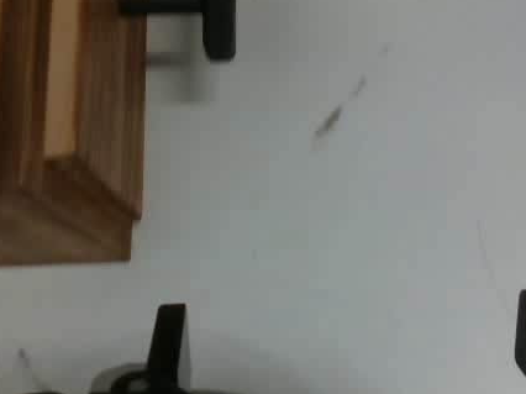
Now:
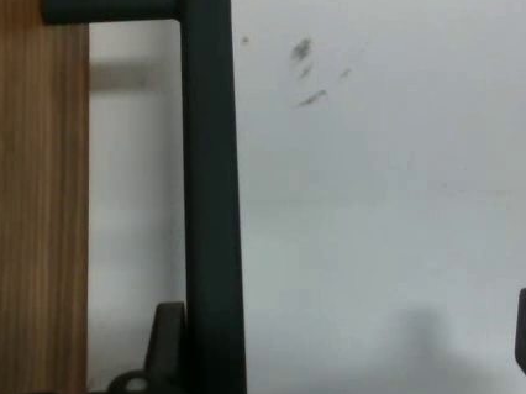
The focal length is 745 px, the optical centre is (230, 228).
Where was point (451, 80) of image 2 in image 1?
out of view
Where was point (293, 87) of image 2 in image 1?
out of view
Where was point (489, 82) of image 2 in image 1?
out of view
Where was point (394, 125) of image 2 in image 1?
out of view
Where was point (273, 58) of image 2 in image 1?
out of view
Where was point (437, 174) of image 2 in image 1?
out of view
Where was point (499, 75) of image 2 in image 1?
out of view
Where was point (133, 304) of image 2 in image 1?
out of view
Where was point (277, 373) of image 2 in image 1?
out of view
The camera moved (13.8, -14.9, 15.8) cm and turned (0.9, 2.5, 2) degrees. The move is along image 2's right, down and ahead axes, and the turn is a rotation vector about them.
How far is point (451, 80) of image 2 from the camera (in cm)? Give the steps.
In image 1: out of view, so can't triangulate
Depth ≈ 26.6 cm
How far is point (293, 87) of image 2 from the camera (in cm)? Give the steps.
In image 1: out of view, so can't triangulate
Depth ≈ 27.0 cm
